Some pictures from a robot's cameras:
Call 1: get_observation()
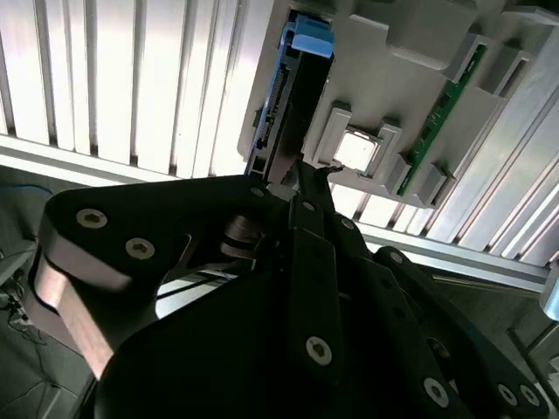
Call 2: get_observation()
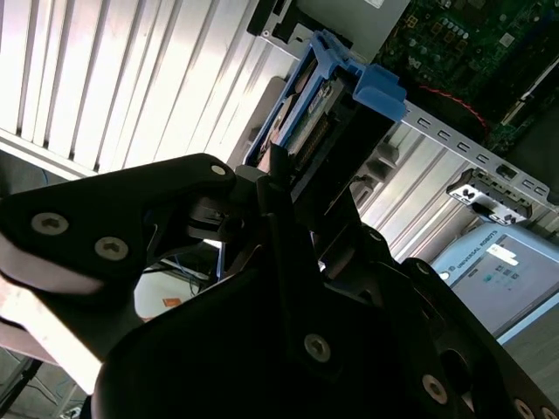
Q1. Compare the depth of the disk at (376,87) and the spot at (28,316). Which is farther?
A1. the disk at (376,87)

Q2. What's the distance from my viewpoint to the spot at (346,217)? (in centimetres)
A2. about 13.2 cm

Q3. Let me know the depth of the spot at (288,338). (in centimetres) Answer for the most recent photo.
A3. about 6.5 cm

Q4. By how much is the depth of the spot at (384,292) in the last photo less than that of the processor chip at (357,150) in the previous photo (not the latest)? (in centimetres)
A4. 21.9 cm

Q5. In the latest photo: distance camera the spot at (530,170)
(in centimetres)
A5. about 40.1 cm

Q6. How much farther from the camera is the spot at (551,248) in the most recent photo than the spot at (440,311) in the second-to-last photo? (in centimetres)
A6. 41.7 cm

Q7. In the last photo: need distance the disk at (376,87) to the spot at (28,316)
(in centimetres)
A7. about 11.1 cm

